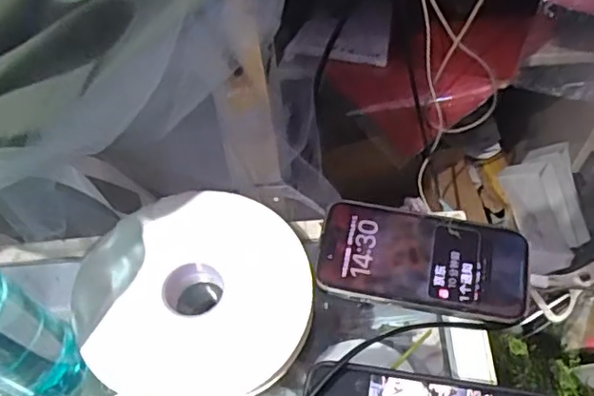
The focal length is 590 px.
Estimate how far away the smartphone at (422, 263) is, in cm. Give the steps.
Edge pixels: (320, 242), (529, 280)
True size parallel to the image plane ≈ 14.9 cm
Apparent size = √((529 - 320)² + (280 - 242)²) = 212 px
Depth = focal length × true size / apparent size = 590 × 14.9 / 212 = 41.5 cm
